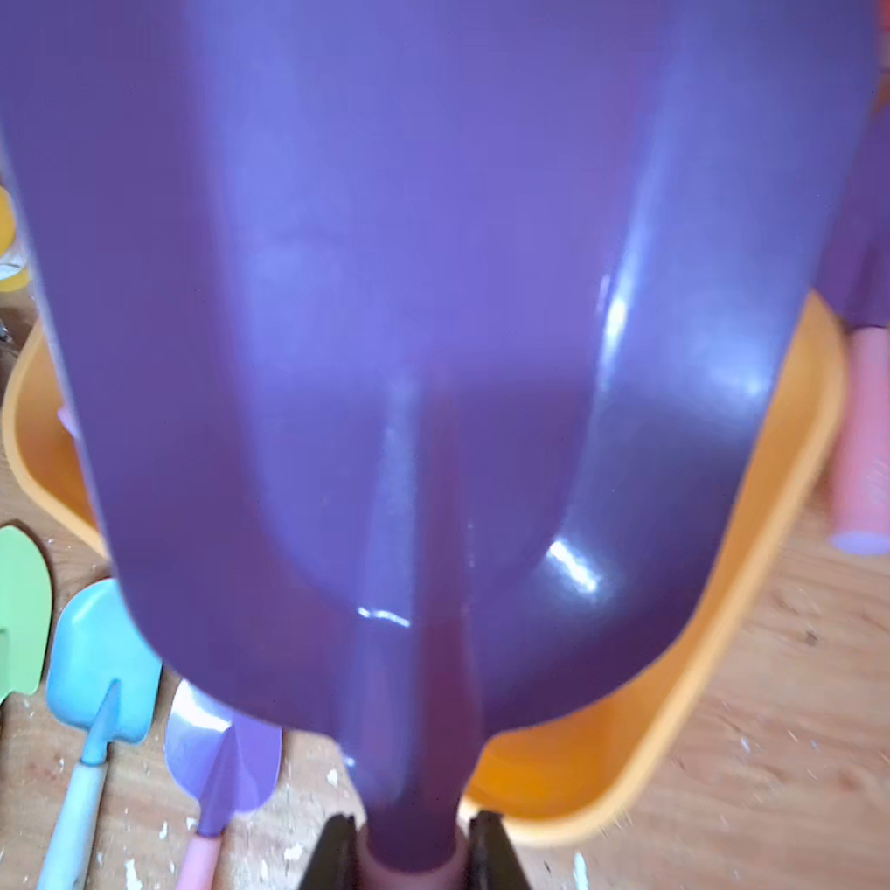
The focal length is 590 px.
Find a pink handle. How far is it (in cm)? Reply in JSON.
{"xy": [865, 456], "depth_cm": 26.4}
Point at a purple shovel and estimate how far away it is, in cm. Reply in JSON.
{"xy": [889, 271], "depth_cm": 29.3}
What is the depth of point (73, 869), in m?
0.335
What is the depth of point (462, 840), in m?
0.080
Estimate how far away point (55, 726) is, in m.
0.366
